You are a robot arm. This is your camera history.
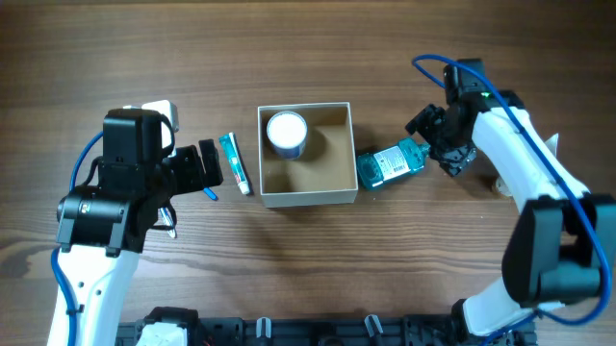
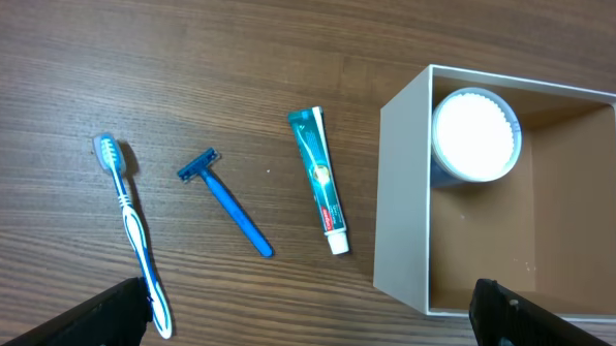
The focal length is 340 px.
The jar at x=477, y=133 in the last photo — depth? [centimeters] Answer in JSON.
{"result_cm": 27.8}
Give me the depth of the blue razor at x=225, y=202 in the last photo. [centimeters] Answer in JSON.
{"result_cm": 30.2}
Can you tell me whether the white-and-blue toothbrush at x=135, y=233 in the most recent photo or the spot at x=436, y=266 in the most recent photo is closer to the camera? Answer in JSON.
{"result": "white-and-blue toothbrush at x=135, y=233 in the most recent photo"}
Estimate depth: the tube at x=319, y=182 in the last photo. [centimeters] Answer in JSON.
{"result_cm": 31.6}
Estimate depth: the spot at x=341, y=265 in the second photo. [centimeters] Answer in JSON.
{"result_cm": 32.5}
